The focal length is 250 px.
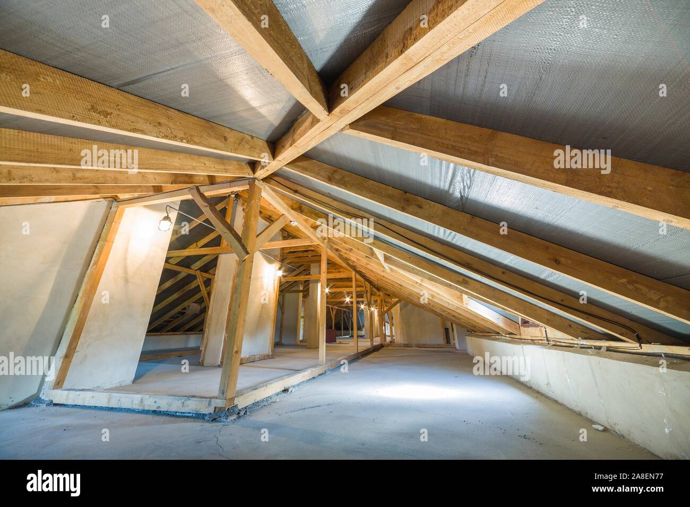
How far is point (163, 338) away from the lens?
8.27m

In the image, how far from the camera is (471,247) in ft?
8.06

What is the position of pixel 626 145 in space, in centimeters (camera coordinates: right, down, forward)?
(116, -45, 105)

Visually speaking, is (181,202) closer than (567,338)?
No

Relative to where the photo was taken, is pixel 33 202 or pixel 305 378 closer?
pixel 33 202

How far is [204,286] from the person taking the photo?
7.62 m

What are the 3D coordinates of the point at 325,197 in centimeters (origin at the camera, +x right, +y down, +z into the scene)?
(-25, -71, 321)

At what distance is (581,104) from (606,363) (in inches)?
89.0

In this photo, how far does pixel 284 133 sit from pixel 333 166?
519 millimetres

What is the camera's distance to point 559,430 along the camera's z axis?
218 cm

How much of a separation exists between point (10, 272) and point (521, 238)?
4812 mm

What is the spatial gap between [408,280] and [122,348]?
16.1 ft

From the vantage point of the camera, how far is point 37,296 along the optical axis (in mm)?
2807

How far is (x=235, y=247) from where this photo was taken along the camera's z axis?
2816 mm

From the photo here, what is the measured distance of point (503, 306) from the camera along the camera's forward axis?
9.96ft

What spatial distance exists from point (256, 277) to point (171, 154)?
13.2 ft

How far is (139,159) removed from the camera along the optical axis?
213 cm

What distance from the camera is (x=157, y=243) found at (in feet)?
13.0

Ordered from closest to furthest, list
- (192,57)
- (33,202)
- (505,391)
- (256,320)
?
(192,57) < (33,202) < (505,391) < (256,320)

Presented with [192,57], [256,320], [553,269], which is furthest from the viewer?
[256,320]

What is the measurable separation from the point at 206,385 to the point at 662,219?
3995mm

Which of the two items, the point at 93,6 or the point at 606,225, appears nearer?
the point at 93,6

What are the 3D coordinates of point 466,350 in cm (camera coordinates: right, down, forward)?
(461, 370, 967)
